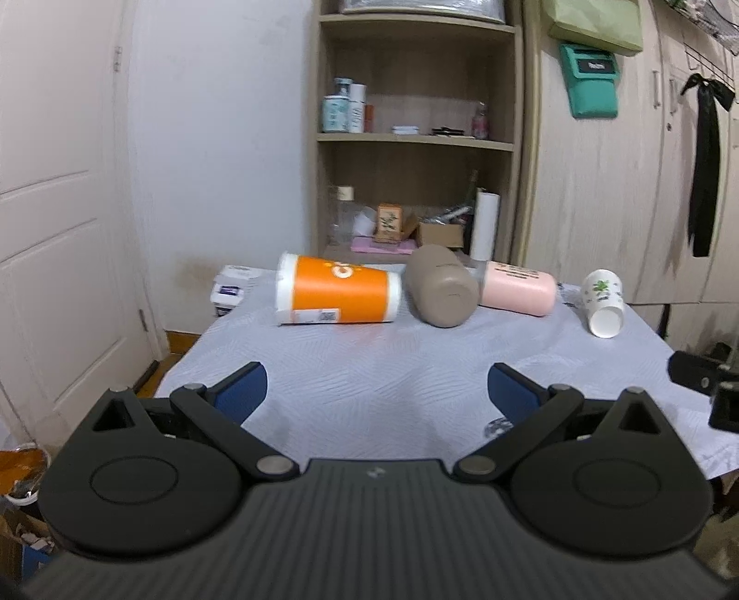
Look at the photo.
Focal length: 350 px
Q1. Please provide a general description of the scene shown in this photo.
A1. Several cup-like objects lie on their sides on a cloth-covered table, with a dark gripper in the foreground. Behind the table stands a wooden shelving unit holding assorted items, beside pale cupboard doors. A white door and a plain wall are visible on the left.

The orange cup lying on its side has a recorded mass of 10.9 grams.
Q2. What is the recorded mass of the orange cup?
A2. 10.9 grams

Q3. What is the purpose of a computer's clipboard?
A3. A clipboard temporarily stores copied or cut data so that it can be pasted elsewhere.

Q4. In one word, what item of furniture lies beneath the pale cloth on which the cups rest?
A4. Table

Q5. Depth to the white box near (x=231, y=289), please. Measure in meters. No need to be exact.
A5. Around 1.00 meters.

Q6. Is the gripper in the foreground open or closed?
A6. It is open.

